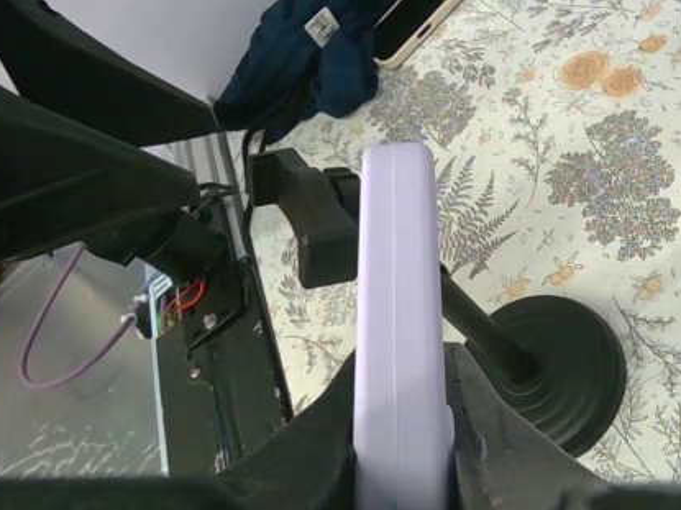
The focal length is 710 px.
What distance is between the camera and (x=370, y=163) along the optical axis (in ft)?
0.379

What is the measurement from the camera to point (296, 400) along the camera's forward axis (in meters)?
0.557

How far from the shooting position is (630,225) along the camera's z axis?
45.0cm

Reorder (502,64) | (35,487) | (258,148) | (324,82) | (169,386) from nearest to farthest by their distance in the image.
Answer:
1. (35,487)
2. (502,64)
3. (169,386)
4. (324,82)
5. (258,148)

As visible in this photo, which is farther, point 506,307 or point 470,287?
point 470,287

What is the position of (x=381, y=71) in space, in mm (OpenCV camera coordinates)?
(44, -187, 728)

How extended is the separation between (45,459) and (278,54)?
468 millimetres

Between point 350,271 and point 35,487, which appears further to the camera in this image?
point 350,271

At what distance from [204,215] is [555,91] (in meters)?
0.384

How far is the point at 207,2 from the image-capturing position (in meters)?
0.869

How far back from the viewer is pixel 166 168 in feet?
0.910

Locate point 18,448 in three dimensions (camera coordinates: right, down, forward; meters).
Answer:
(-0.334, 0.203, 0.775)

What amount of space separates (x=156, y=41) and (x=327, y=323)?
48.3 centimetres

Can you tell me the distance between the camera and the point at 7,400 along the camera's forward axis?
84.5 cm

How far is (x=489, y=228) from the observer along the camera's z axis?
526 mm

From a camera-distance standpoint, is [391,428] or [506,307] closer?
[391,428]

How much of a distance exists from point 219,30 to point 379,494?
2.874ft

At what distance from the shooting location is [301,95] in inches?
29.98

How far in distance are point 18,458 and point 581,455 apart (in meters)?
0.606

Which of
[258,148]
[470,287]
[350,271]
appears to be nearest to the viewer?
[350,271]

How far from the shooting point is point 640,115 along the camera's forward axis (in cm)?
49.1

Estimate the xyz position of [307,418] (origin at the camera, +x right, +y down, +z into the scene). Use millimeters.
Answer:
(-4, 23, 99)

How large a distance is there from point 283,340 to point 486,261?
19.2 cm
